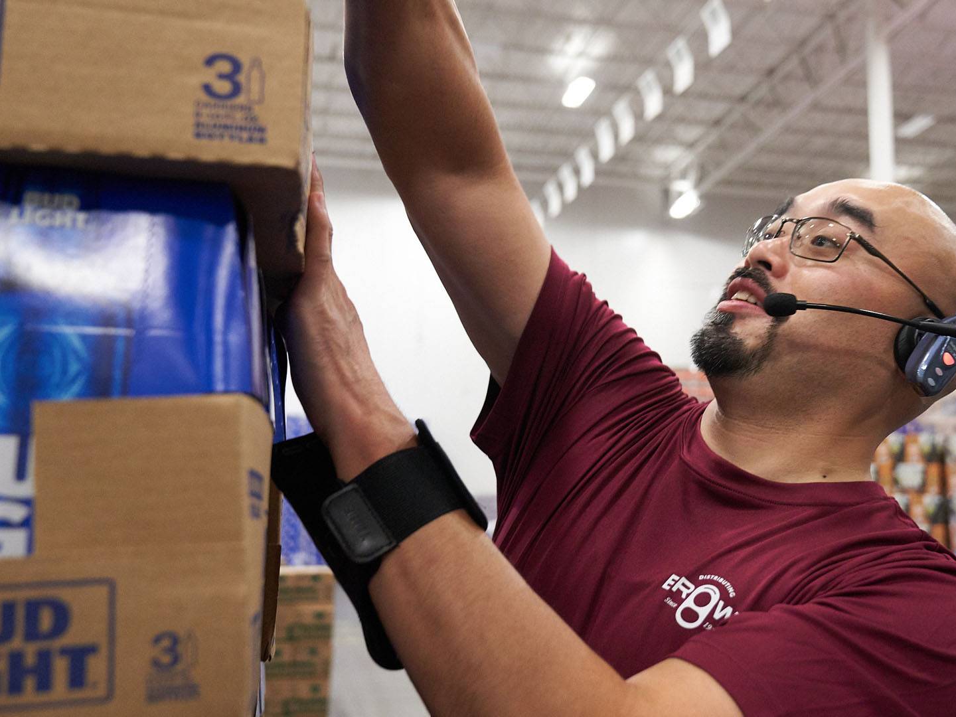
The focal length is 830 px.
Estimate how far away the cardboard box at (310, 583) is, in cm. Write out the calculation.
Edge pixels: (279, 585), (335, 585)
Actual span: about 34.7 cm
Span in the image = 335 - 279 = 56 px
Depth = focal length * actual span / span in the image = 830 * 34.7 / 56 = 514.3 cm
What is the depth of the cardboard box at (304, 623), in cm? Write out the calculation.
Edge pixels: (275, 624), (333, 622)
Actual span: about 34.2 cm
Span in the image = sqrt((333 - 275)^2 + (624 - 622)^2) = 58 px
Depth = focal length * actual span / span in the image = 830 * 34.2 / 58 = 489.4 cm
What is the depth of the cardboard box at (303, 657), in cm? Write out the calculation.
Edge pixels: (266, 665), (331, 664)
Actual span: about 38.2 cm
Span in the image = sqrt((331 - 266)^2 + (665 - 664)^2) = 65 px
Depth = focal length * actual span / span in the image = 830 * 38.2 / 65 = 487.8 cm
